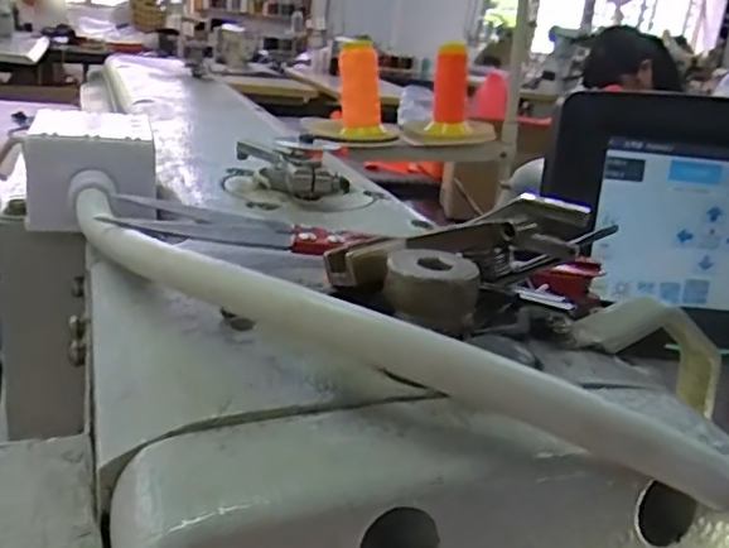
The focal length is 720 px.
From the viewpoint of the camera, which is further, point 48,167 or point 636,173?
point 636,173

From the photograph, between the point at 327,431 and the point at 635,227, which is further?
the point at 635,227

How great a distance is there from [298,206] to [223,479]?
14.6cm

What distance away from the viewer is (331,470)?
104 mm

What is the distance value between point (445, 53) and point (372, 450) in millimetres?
869

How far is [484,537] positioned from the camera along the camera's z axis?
107 millimetres

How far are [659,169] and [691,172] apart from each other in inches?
0.68

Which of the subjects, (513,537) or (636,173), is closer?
(513,537)

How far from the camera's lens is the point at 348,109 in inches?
34.74

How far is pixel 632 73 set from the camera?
6.876 ft

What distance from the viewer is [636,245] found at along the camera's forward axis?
380 mm

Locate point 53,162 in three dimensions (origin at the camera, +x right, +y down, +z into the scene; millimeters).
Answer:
(-90, -32, 208)

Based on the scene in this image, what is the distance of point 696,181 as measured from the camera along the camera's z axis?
37.2cm

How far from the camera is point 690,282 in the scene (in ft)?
1.268

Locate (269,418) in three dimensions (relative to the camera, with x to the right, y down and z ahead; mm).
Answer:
(-15, 23, 114)

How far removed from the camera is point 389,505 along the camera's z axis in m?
0.101

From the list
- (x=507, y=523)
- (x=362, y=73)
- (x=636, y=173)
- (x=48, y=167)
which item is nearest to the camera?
(x=507, y=523)

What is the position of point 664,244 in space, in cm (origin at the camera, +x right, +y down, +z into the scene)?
(15.9, -1.6, 38.0)

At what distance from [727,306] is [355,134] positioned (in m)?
0.573

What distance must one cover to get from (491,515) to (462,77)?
85.6 centimetres

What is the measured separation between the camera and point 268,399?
11.8 cm

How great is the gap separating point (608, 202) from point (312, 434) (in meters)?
0.303

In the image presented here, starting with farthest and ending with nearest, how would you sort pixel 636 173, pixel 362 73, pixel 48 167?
pixel 362 73, pixel 636 173, pixel 48 167
